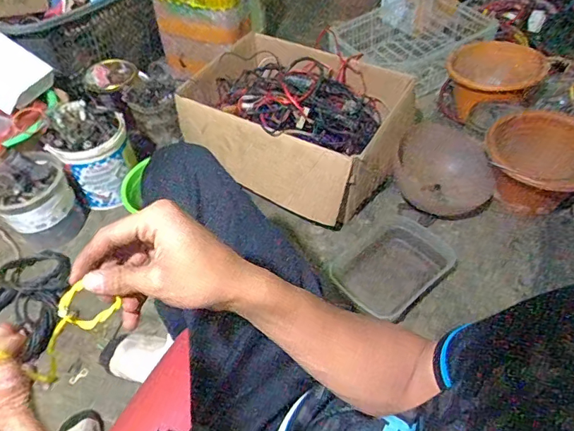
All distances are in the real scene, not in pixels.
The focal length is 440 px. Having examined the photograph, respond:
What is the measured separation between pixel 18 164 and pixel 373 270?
827 mm

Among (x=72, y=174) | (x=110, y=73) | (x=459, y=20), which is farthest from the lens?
(x=459, y=20)

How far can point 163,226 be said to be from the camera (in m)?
0.321

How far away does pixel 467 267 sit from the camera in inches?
38.01

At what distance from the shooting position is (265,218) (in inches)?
41.15

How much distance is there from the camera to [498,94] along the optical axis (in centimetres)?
109.4

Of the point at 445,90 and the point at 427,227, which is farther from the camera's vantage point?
the point at 445,90

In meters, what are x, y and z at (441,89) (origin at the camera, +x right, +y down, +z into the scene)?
(0.443, -0.361, 1.262)

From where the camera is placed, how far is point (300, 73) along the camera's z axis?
1039mm

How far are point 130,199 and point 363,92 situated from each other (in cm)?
63.4

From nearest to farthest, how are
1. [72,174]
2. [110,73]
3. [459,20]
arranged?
1. [72,174]
2. [110,73]
3. [459,20]

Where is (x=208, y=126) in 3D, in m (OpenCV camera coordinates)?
(-0.187, -0.213, 1.052)

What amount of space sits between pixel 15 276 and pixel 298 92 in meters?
0.757

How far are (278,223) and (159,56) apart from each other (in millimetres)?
740

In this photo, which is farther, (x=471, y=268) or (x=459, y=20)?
(x=459, y=20)

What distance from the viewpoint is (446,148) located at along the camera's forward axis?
3.553ft

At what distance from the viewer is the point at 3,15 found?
1128 millimetres

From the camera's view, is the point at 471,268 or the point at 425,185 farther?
the point at 425,185

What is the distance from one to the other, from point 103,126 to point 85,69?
1.092 ft

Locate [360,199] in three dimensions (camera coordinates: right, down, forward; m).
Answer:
(0.177, -0.038, 1.059)

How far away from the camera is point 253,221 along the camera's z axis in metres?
1.046

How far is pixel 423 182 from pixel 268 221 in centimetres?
39.0

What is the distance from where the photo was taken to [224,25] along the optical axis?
130.8 cm
